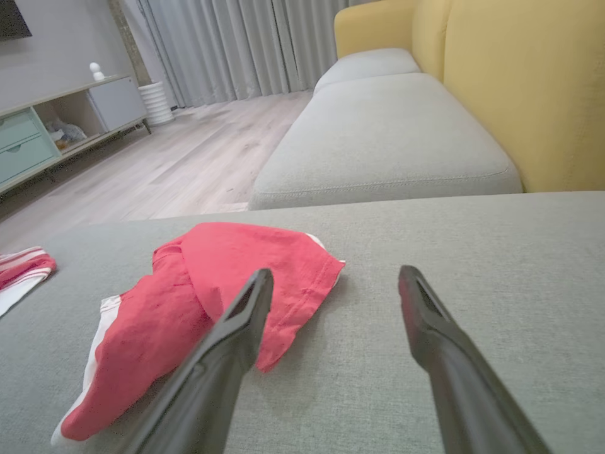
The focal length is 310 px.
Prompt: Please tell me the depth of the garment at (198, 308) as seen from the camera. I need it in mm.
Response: 246 millimeters

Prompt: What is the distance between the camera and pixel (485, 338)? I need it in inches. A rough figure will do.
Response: 9 inches

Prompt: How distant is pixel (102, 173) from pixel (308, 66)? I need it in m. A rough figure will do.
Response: 2.35 meters

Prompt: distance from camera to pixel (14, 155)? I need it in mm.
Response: 1948 millimeters

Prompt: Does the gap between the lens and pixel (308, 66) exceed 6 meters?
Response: No

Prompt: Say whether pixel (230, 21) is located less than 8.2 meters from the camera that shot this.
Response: Yes

